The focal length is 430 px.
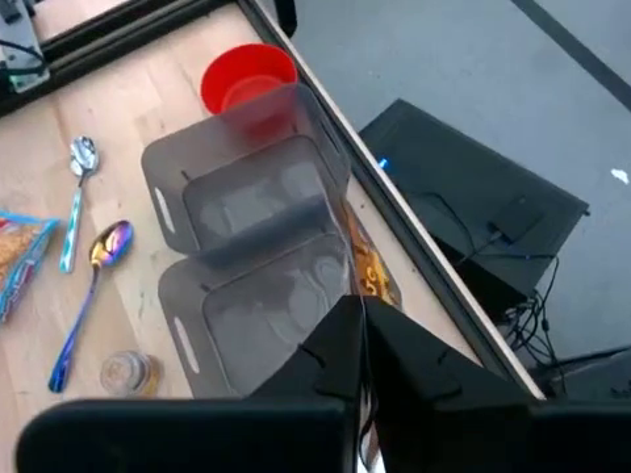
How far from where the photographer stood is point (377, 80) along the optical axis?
1.581m

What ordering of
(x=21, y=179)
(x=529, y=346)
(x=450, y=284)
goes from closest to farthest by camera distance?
(x=450, y=284) < (x=21, y=179) < (x=529, y=346)

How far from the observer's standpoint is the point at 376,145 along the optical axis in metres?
0.914

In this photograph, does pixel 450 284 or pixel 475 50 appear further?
pixel 475 50

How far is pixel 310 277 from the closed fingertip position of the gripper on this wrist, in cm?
35.2

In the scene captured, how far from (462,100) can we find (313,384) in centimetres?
162.3

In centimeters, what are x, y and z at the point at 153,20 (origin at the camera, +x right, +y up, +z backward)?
(-23.3, 31.1, -60.8)

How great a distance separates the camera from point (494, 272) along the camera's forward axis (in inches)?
31.24

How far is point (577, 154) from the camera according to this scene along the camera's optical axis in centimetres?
138.9

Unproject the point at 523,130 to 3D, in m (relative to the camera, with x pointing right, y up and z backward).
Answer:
(0.712, 0.362, -1.442)

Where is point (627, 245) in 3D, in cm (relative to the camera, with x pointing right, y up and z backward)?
(94.5, -2.6, -126.7)

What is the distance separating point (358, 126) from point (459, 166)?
2.288ft

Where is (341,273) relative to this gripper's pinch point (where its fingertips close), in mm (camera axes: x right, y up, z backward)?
(16, -21, -348)

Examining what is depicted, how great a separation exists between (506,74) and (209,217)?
4.707ft

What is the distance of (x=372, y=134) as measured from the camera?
3.028ft

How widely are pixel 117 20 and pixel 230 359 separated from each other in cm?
51.5

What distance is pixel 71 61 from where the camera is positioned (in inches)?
23.47

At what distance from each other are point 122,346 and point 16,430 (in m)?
0.134

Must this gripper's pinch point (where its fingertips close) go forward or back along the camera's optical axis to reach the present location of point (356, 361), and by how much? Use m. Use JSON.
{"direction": "back", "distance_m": 0.040}

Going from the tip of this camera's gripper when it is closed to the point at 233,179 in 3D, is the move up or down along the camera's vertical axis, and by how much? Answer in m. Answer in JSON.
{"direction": "up", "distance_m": 0.088}

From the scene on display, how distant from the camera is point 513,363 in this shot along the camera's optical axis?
0.393m

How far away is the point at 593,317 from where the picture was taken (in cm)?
120.4

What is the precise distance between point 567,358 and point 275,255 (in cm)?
107.7

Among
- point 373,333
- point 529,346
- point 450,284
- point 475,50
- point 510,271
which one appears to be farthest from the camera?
point 475,50

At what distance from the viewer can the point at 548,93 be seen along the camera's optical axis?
148.2cm

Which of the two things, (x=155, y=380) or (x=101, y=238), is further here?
(x=101, y=238)

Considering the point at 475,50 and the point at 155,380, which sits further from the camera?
the point at 475,50
